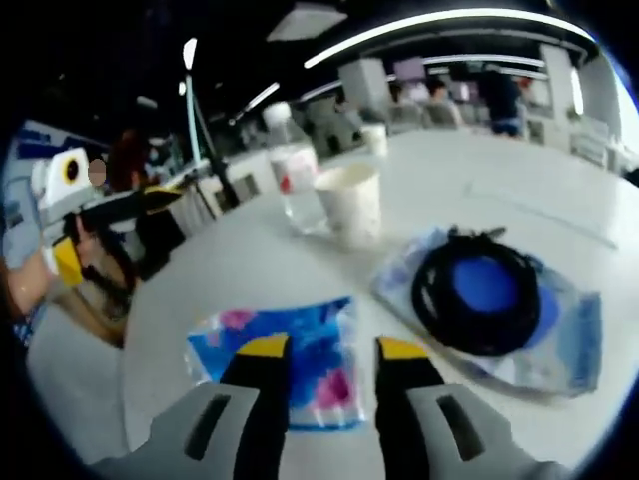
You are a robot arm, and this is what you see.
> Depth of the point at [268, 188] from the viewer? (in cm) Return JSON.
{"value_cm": 180.4}
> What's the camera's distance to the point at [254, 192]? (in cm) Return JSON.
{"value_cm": 180.4}
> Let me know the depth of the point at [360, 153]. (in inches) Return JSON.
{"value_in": 24.3}
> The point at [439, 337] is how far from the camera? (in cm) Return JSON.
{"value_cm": 11.5}
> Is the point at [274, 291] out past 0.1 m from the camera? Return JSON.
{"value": true}
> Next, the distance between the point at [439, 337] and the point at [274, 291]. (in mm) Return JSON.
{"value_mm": 165}
